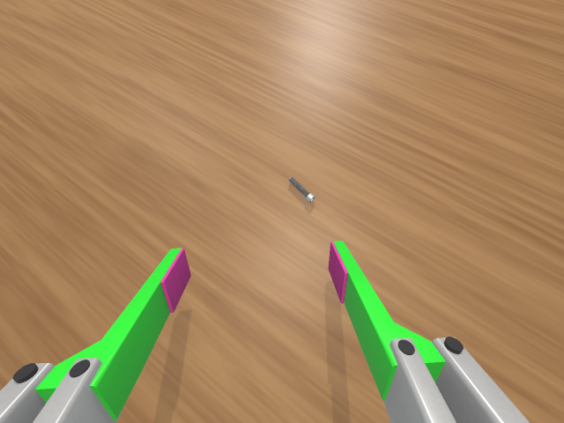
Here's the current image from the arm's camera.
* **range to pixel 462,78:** 17.0 cm
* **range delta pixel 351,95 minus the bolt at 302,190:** 2.4 cm
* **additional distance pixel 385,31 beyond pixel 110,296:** 4.5 cm
